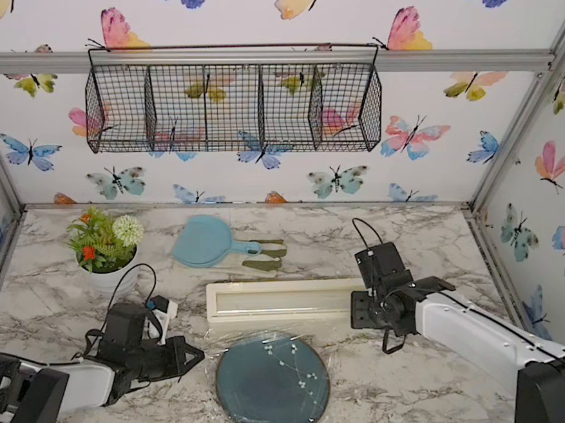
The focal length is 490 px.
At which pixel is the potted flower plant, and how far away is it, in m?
(106, 249), 0.904 m
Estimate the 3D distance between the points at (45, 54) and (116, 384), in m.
0.662
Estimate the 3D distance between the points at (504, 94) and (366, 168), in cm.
32.0
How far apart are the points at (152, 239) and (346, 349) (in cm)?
51.4
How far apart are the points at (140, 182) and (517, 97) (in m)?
0.869
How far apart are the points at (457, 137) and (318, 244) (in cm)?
40.4
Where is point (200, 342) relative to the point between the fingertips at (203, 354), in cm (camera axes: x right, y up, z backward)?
-0.8, 1.0, -6.6
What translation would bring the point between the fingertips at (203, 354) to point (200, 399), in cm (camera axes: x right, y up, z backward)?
-0.4, -8.3, 1.1
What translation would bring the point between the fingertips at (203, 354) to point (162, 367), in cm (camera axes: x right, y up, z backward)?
-6.6, -0.2, 9.6
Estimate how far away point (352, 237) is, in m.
1.169
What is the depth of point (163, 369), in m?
0.834
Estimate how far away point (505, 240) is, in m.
1.164
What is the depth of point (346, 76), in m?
0.957
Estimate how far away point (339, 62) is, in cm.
94.2
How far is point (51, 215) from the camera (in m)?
1.215
